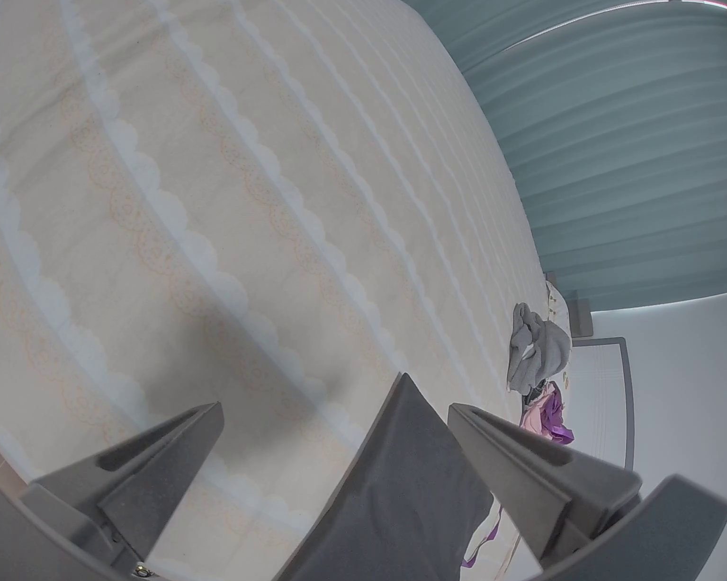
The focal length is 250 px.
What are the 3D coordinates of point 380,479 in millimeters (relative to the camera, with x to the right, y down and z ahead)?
(17, 157, 174)

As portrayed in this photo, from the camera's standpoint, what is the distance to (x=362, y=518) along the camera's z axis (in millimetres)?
154

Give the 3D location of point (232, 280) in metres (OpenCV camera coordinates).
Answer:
(-0.074, -0.006, 0.127)

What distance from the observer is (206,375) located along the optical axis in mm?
109

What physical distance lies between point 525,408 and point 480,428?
2.316 ft

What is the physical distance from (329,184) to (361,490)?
0.805 feet

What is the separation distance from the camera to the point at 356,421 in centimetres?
17.7

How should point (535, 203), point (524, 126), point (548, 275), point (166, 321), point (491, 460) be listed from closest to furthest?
1. point (491, 460)
2. point (166, 321)
3. point (524, 126)
4. point (535, 203)
5. point (548, 275)

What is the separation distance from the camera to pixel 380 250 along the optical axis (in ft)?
0.72

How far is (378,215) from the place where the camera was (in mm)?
227

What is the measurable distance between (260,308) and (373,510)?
190 mm

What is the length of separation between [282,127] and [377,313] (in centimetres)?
17.0

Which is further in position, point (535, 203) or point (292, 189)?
point (535, 203)

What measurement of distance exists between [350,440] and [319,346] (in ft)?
0.26

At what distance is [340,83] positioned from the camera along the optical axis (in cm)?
22.0

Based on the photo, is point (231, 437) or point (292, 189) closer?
point (231, 437)

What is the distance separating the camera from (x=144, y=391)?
0.281 ft

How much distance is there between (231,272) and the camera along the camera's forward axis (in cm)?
12.7

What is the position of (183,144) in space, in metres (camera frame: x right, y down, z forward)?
(-0.106, -0.090, 0.110)

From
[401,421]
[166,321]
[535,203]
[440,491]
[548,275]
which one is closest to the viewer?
[166,321]

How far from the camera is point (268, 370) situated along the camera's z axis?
13.5 centimetres

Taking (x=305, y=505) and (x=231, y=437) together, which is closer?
(x=231, y=437)

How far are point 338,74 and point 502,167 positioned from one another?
866 mm
